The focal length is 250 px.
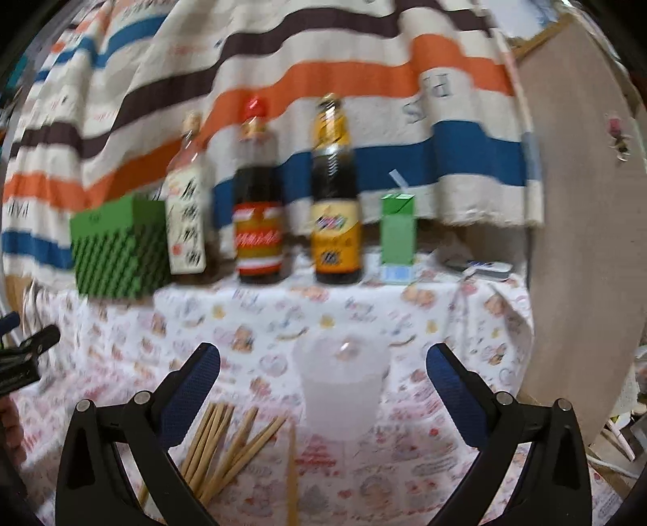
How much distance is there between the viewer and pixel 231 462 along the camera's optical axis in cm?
17.4

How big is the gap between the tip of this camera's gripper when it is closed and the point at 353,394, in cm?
10.5

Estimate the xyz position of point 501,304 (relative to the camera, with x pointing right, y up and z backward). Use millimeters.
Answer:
(241, -43, -273)

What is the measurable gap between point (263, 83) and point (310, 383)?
0.420 metres

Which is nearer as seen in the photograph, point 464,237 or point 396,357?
point 396,357

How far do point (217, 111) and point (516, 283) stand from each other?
0.500m

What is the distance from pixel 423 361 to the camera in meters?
0.293

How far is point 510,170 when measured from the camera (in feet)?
0.775

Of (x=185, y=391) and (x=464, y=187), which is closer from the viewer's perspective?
(x=185, y=391)

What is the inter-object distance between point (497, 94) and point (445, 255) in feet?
0.891

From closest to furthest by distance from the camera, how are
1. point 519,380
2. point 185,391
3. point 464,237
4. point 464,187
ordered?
point 185,391 < point 464,187 < point 519,380 < point 464,237

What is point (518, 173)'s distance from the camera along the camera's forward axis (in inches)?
9.21

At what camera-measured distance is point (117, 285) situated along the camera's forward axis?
0.834 ft

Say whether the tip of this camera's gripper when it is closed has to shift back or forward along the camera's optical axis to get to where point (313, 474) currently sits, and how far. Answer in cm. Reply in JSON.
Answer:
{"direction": "forward", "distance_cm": 4.3}

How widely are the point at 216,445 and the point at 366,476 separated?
0.155 meters

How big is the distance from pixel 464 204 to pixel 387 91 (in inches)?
8.29

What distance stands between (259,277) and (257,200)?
0.096 m

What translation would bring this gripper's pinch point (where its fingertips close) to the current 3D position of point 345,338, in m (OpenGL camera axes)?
(0.024, -0.040, -0.157)

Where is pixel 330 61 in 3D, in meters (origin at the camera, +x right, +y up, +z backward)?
(0.010, 0.300, -0.259)

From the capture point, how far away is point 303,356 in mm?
228

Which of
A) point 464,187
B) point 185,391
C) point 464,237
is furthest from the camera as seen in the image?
point 464,237

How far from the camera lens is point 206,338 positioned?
11.42 inches

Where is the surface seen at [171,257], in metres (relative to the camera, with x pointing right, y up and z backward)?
(-0.215, 0.021, -0.303)

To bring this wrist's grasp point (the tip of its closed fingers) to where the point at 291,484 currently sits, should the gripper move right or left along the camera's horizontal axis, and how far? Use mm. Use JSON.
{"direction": "left", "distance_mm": 30}

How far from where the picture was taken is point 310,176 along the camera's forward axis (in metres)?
0.300

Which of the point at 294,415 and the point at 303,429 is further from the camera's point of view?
the point at 294,415

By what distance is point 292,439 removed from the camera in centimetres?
22.2
